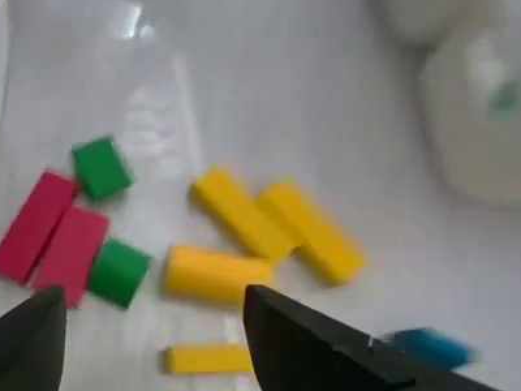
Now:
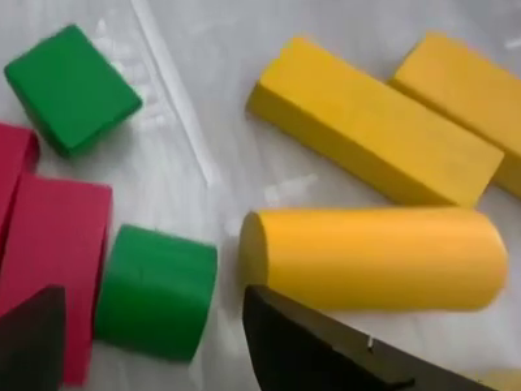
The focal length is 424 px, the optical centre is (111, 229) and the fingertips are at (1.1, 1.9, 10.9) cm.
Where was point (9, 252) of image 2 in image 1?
[54, 239]
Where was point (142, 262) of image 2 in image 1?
[116, 256]
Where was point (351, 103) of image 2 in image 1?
[235, 203]
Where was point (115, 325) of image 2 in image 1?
[96, 283]
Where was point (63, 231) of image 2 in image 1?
[82, 234]
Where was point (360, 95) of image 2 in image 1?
[241, 200]
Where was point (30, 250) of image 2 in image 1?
[64, 240]
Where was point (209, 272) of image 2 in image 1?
[144, 266]
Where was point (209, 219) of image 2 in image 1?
[154, 242]
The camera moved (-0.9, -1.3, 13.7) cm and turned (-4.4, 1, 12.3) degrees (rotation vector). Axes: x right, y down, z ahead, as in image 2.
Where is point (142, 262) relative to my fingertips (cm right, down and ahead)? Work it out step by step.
Same point in image 1: (116, 256)
Lens distortion: small
With the camera's turn undone = (116, 256) rotated by (4.4, -1, -12.3) degrees = (111, 223)
Disparity in y = 223 - 262 = -39 px
Pixels from centre = 223 - 229 = -6 px
Depth = (focal length × move down - pixels from centre × move ahead) / disparity = (424 × (-1.3) - (-6) × 13.7) / (-39) = (-551.2 - (-82.2)) / (-39) = -469 / (-39) = 12.0 cm
Right of the camera = (x - centre x) × depth / focal length = (142 - 111) × 12.0 / 424 = 0.9 cm
Down from the camera = (y - centre y) × depth / focal length = (262 - 229) × 12.0 / 424 = 0.9 cm
From the fingertips = (right, down, depth) - fingertips = (0.9, 0.9, 12.0) - (1.1, 1.9, 10.9) = (-0.2, -1.0, 1.1) cm
Between the fingers? maybe
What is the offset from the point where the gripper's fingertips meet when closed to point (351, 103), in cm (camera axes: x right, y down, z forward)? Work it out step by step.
Same point in image 1: (235, 203)
Lens distortion: small
With the camera's turn undone = (235, 203) rotated by (4.4, -1, -12.3) degrees = (216, 145)
Disparity in x = 216 - 351 = -135 px
Pixels from centre = 216 - 111 = 105 px
Depth = (focal length × move right - pixels from centre × move ahead) / disparity = (424 × (-0.9) - 105 × 13.7) / (-135) = (-381.6 - 1438.5) / (-135) = -1820.1 / (-135) = 13.5 cm
Right of the camera = (x - centre x) × depth / focal length = (351 - 111) × 13.5 / 424 = 7.6 cm
Down from the camera = (y - centre y) × depth / focal length = (103 - 229) × 13.5 / 424 = -4.0 cm
From the fingertips = (right, down, depth) - fingertips = (7.6, -4.0, 13.5) - (1.1, 1.9, 10.9) = (6.5, -5.9, 2.6) cm
Between the fingers? no
